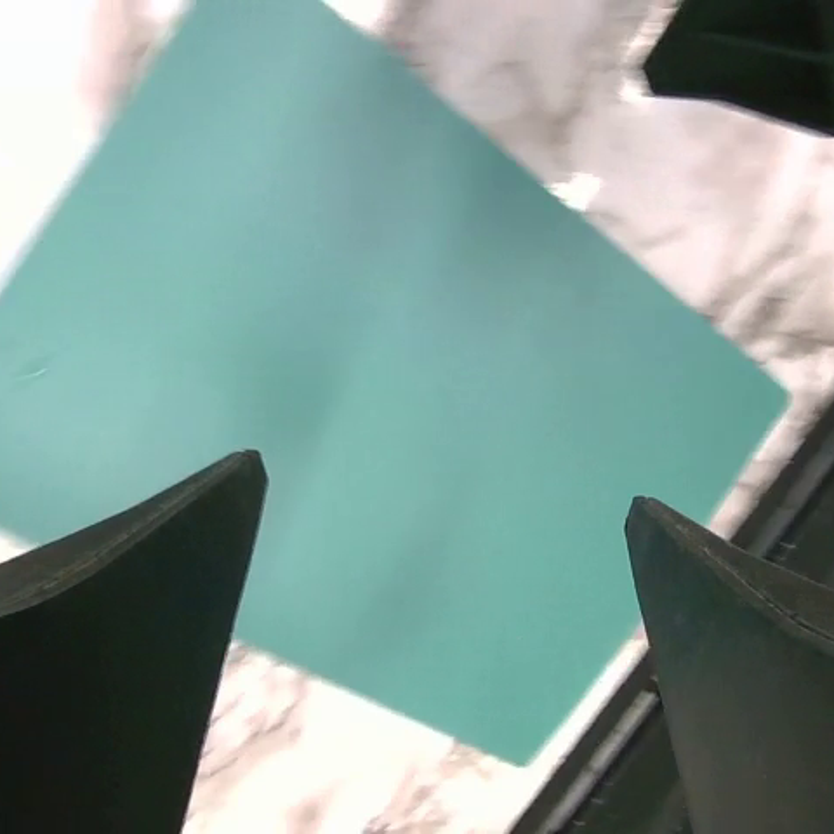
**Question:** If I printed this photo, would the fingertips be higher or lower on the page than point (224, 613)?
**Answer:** The fingertips are higher in the photo.

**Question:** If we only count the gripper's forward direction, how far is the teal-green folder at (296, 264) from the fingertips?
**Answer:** 142 millimeters ahead.

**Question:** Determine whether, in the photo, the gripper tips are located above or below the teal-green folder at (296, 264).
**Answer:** In the photo, the gripper tips are below the teal-green folder at (296, 264).

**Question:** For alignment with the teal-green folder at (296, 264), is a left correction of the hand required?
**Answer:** Yes.

